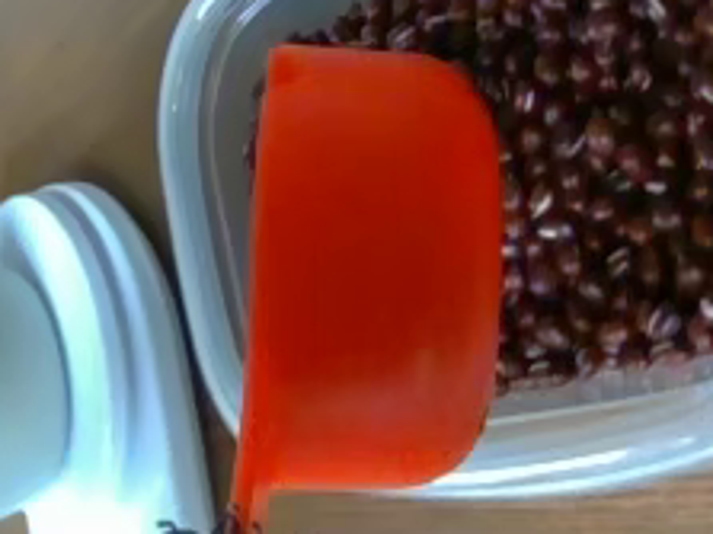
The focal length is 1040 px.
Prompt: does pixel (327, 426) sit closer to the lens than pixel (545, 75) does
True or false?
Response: True

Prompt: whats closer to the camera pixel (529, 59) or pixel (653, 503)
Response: pixel (529, 59)

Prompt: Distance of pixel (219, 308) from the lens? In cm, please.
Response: 24.7

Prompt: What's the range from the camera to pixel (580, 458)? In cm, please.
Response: 16.3

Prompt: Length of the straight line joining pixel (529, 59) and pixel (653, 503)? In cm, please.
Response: 10.9

